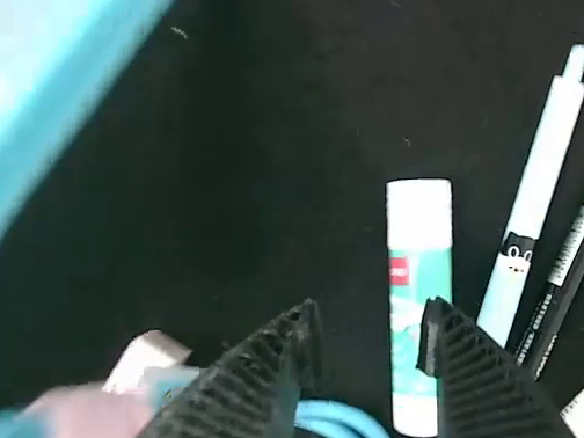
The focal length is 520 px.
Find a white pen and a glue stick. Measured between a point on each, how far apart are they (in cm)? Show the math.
White pen: at (566, 95), depth ≈ 17.8 cm
Glue stick: at (418, 204), depth ≈ 16.6 cm
Difference in the image plane ≈ 6.3 cm
Depth difference = 17.8 − 16.6 = 1.2 cm
Distance = √(difference in the image plane² + depth difference²) = √(6.3² + 1.2²) = 6.4 cm
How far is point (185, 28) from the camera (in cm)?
17.4
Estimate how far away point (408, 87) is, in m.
0.178
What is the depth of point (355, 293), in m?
0.183
